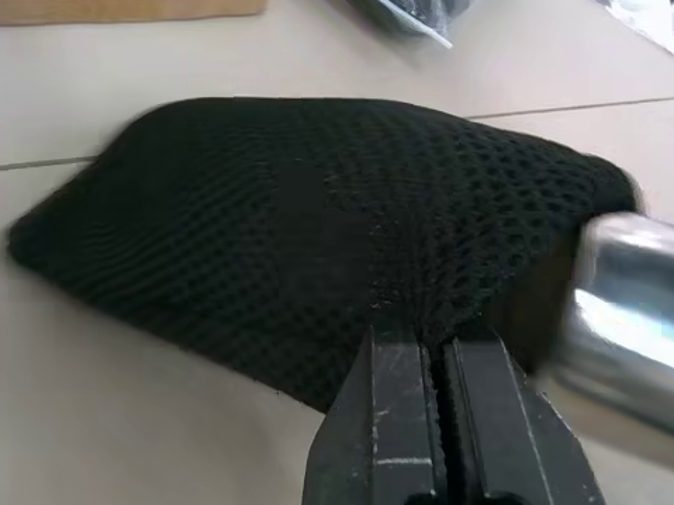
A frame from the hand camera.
pixel of the black drawstring pouch ... (313, 245)
distance camera to the spot at (301, 194) ... 12.9 cm
